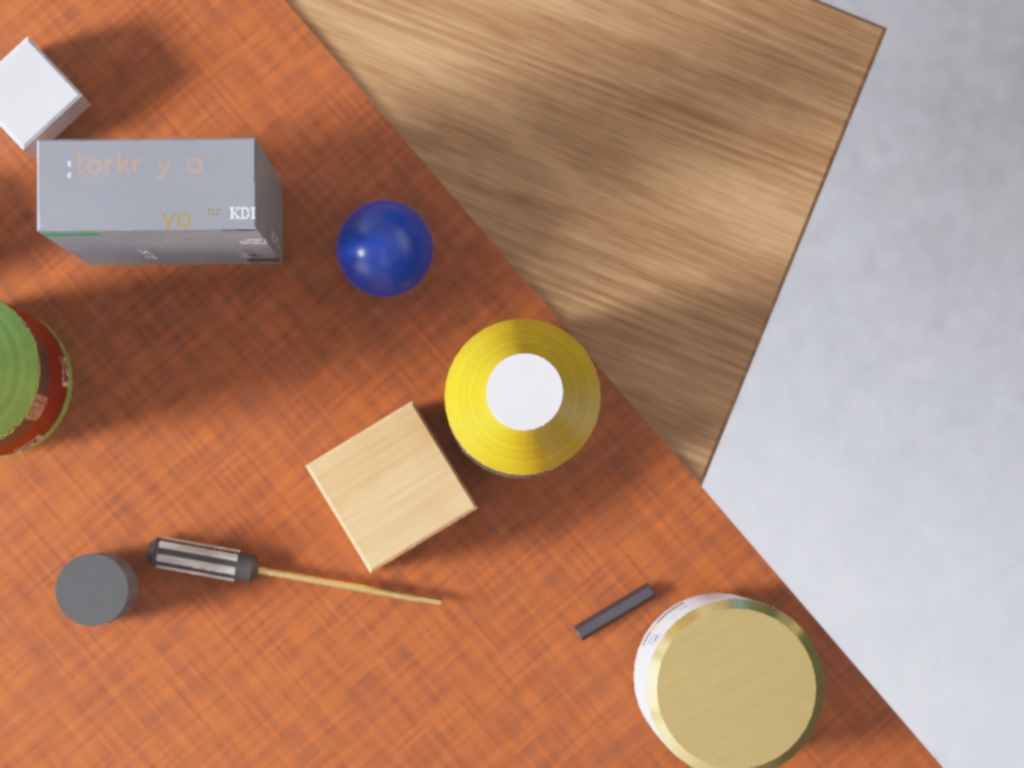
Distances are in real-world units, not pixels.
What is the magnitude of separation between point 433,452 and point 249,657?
13.4cm

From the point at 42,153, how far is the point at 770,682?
0.367 meters

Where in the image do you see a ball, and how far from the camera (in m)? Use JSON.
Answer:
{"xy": [385, 248], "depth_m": 1.429}

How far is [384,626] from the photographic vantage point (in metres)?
1.465

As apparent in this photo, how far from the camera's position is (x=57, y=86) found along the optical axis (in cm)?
143.8

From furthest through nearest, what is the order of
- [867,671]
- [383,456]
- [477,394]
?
[867,671], [383,456], [477,394]

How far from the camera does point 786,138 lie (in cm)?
147.8

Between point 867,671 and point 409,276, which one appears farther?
point 867,671

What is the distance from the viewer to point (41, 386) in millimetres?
1367

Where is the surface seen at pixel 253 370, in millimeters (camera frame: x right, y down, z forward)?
(-116, -6, 1469)

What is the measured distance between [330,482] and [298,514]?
58 mm

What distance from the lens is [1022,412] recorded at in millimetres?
2361

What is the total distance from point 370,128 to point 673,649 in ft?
0.935

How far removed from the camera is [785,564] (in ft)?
7.726

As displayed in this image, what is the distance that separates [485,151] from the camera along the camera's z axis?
147.7 cm

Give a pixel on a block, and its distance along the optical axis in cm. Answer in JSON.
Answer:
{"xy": [35, 97], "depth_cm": 143.8}

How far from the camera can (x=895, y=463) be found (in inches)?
92.86

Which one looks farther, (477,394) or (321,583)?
(321,583)

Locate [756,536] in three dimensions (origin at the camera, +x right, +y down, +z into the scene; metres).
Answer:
(0.175, 0.109, 2.355)
